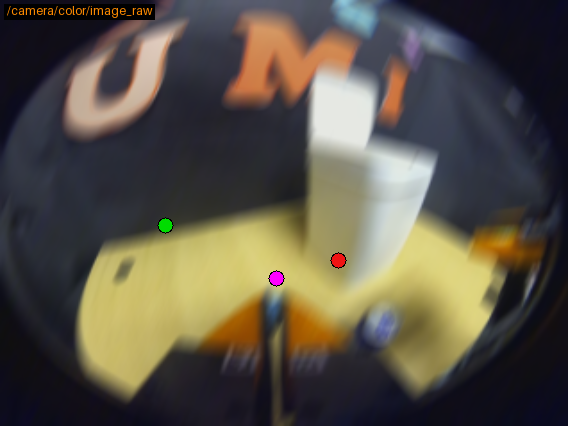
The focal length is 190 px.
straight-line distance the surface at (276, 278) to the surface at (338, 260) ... 161 mm
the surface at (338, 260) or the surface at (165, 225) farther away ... the surface at (165, 225)
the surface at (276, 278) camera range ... 439 mm
